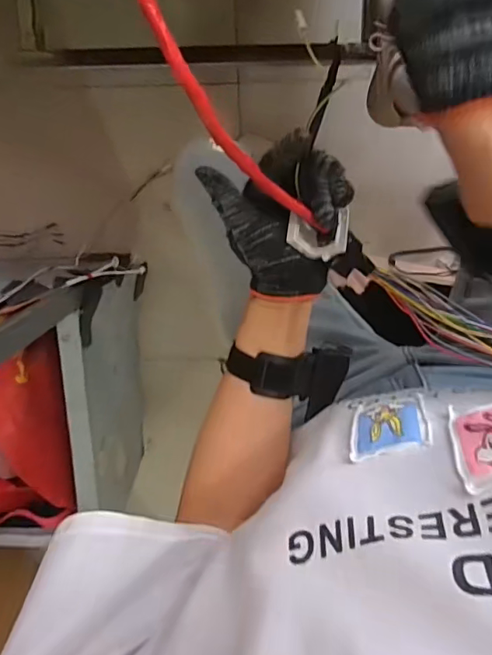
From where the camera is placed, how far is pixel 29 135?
42.81 inches

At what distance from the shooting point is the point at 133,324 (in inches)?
42.12

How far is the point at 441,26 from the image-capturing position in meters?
0.22

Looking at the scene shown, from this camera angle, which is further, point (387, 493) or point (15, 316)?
point (15, 316)

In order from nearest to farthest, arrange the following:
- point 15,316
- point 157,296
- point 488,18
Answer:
1. point 488,18
2. point 15,316
3. point 157,296

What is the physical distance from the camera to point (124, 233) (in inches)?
42.64

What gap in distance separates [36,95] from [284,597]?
3.716ft

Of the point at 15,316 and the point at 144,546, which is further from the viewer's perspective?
the point at 15,316

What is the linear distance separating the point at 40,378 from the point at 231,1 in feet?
2.63

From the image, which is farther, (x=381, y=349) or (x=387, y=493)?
(x=381, y=349)

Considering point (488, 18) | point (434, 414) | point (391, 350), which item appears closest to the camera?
point (488, 18)

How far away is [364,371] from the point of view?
54.3 centimetres

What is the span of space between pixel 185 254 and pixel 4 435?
506mm

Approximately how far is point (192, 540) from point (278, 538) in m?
0.12

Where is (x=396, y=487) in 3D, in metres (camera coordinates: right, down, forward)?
(0.079, 0.081, 0.272)

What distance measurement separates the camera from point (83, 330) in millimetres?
817

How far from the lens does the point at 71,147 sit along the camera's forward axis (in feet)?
3.58

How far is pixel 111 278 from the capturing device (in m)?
0.85

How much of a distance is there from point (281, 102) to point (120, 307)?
1.556 feet

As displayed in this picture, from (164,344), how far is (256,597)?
0.98 meters

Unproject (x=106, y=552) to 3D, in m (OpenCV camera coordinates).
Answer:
(-0.091, 0.145, 0.363)

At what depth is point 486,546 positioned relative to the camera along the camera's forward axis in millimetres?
231

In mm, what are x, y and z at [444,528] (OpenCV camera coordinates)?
(93, 92, 246)
